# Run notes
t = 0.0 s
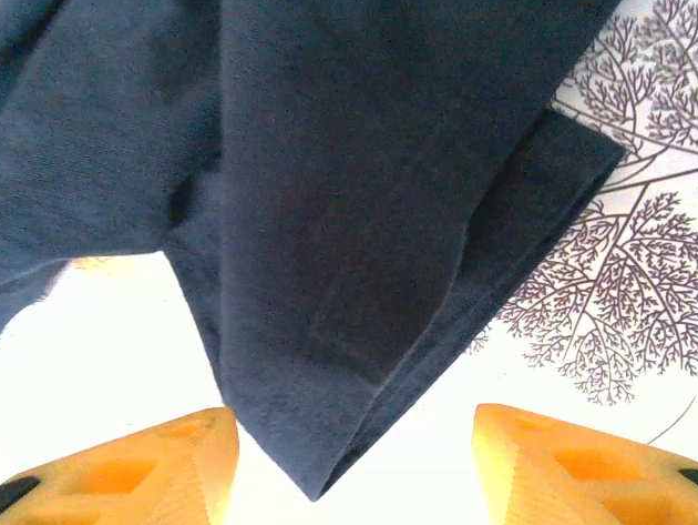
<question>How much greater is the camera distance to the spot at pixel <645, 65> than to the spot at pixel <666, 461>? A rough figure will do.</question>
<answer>5 centimetres</answer>
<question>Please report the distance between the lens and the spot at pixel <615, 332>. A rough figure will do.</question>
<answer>12 centimetres</answer>
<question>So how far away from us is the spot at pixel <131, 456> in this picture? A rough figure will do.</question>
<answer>7 centimetres</answer>
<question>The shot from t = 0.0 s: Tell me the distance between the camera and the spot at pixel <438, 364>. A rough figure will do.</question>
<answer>13 centimetres</answer>
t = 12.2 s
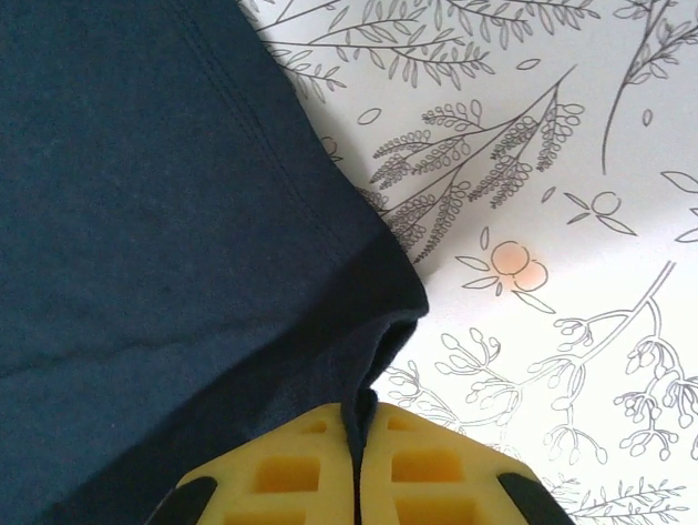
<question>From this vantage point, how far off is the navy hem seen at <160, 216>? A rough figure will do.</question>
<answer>17 centimetres</answer>
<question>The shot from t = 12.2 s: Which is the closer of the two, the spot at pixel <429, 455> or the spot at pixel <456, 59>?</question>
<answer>the spot at pixel <429, 455></answer>
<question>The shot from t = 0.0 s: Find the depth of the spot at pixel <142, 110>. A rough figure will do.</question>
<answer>13 centimetres</answer>
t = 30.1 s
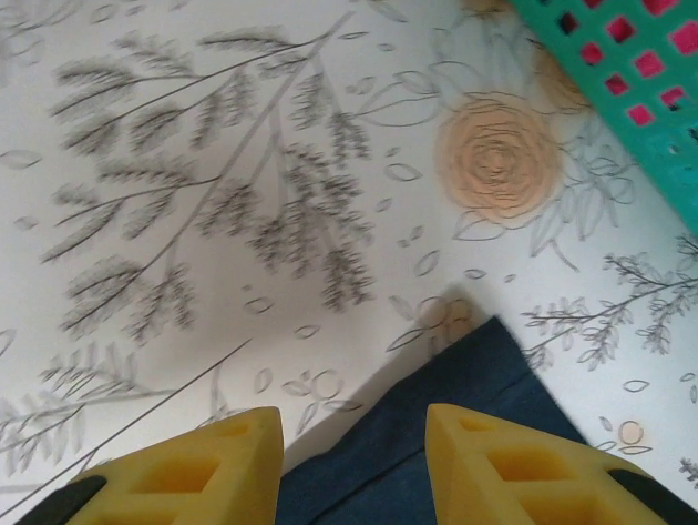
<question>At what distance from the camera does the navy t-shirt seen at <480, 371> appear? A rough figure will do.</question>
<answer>13 centimetres</answer>
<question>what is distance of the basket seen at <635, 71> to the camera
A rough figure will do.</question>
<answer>11 centimetres</answer>
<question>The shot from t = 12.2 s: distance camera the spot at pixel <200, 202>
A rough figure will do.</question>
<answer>16 centimetres</answer>
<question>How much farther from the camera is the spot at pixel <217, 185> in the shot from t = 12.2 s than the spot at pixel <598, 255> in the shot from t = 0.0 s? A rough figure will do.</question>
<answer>4 centimetres</answer>
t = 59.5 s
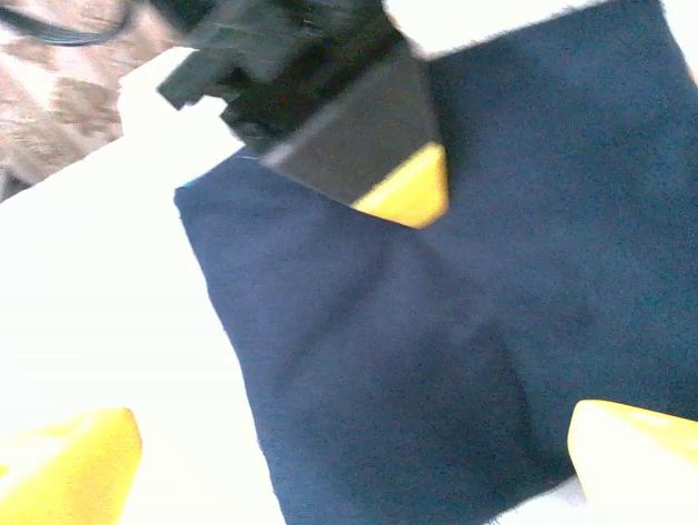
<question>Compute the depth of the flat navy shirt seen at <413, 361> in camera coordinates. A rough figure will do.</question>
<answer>18 centimetres</answer>
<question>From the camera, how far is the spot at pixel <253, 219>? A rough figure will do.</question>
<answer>20 centimetres</answer>
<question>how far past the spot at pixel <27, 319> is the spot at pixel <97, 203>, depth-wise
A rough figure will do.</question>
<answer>7 centimetres</answer>
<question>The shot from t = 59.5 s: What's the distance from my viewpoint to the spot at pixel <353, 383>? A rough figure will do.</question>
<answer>18 centimetres</answer>
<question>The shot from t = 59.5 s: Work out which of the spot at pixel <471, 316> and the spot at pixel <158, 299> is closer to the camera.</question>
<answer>the spot at pixel <471, 316></answer>
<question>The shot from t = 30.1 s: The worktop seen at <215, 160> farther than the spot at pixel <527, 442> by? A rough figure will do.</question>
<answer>5 centimetres</answer>
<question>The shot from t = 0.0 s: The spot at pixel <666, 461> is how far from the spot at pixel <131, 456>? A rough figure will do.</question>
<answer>8 centimetres</answer>
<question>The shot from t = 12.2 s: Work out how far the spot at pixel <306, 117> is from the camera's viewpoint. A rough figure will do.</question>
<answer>14 centimetres</answer>
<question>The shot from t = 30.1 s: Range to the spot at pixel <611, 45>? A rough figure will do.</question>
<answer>11 centimetres</answer>
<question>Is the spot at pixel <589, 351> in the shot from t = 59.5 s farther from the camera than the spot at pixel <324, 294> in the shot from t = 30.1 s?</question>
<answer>yes</answer>
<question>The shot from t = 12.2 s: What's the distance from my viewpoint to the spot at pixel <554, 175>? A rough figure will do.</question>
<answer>12 centimetres</answer>
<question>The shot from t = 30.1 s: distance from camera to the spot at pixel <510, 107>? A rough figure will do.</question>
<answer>13 centimetres</answer>
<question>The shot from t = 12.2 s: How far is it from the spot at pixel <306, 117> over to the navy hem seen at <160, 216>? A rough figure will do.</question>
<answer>7 centimetres</answer>
